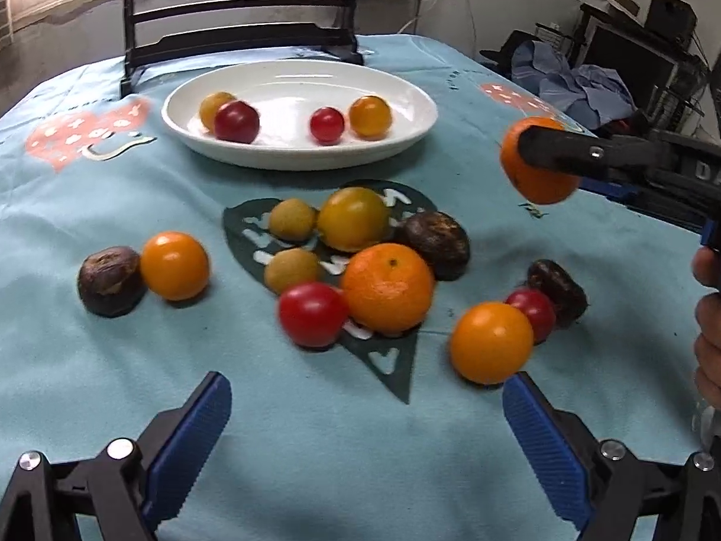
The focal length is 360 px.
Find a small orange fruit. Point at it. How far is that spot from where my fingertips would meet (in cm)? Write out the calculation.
Where the fingertips would meet: pixel (365, 368), depth ≈ 13.1 cm
Small orange fruit: pixel (387, 283), depth ≈ 16.3 cm
Forward = object depth - fingertip depth = 16.3 - 13.1 = 3.2 cm
Right of the fingertips ≈ 1.0 cm
Down from the fingertips ≈ -3.0 cm
Distance = sqrt(forward^2 + right^2 + down^2) = sqrt(3.2^2 + 1.0^2 + (-3.0)^2) = 4.5 cm
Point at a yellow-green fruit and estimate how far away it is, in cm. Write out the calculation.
Position in the image: (292, 267)
Edge pixels: (264, 279), (318, 258)
Size in the image = sqrt((318 - 264)^2 + (279 - 258)^2) = 58 px
Real size ≈ 2.9 cm
Depth = focal length * real size / size in the image = 360 * 2.9 / 58 = 18.0 cm
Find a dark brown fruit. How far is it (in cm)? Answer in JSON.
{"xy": [111, 286], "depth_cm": 14.9}
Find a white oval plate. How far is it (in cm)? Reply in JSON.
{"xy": [285, 91], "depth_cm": 37.1}
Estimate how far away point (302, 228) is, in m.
0.206
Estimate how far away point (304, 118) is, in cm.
32.6
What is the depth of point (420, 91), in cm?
34.5
